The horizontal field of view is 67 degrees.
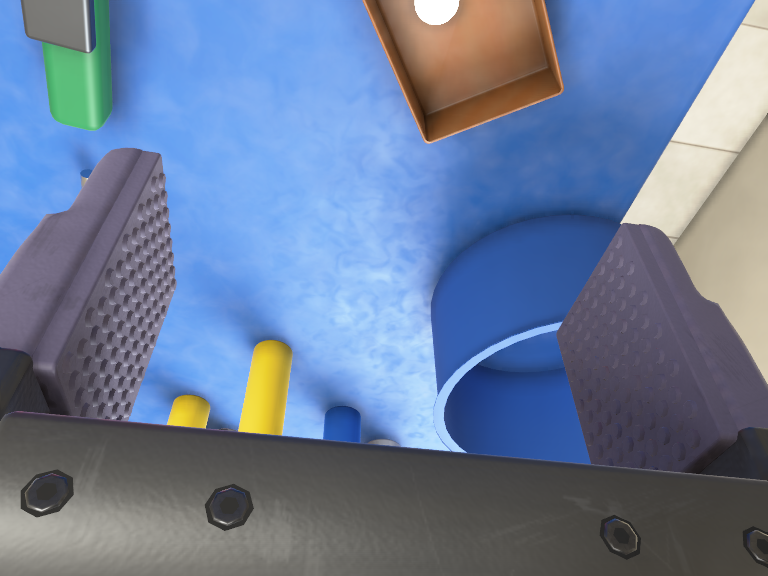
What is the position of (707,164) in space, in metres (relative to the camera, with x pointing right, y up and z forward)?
(0.869, 0.332, 1.556)

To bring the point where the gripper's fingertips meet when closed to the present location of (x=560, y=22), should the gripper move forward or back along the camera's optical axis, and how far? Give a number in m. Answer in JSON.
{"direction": "forward", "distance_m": 0.420}

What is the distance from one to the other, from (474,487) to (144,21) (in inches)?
23.73

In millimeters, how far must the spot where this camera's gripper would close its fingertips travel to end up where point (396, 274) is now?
654

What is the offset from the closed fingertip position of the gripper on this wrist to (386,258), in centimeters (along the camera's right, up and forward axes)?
(0.3, 3.2, 63.3)

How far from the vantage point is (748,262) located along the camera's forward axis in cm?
145.1

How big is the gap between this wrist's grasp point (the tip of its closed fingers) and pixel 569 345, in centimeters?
5.0

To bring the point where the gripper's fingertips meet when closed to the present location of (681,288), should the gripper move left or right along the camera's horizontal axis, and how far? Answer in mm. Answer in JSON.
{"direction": "right", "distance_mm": 56}

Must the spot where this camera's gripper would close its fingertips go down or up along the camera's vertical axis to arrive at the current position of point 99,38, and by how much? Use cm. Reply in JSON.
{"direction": "up", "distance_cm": 21.7}

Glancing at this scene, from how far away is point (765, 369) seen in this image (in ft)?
4.453

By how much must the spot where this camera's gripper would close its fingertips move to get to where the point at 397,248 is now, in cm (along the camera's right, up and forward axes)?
(1.7, 4.4, 62.1)

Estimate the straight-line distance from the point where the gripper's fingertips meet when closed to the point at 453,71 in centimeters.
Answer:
50.1

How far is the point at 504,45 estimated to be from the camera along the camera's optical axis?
0.563m

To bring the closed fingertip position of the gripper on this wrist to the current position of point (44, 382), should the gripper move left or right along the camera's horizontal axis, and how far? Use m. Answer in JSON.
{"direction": "left", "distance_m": 0.046}

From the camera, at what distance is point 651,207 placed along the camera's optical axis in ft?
5.436

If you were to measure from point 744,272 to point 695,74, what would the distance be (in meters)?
1.069

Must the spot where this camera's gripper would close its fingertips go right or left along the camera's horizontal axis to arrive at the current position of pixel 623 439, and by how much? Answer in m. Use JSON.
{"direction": "right", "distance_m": 0.046}

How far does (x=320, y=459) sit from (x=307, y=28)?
1.838 ft

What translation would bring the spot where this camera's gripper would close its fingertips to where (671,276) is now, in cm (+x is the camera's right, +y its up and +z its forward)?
(5.5, -0.5, -1.9)

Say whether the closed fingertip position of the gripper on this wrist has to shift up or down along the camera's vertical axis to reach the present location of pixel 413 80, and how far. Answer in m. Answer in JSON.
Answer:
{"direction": "up", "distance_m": 0.203}
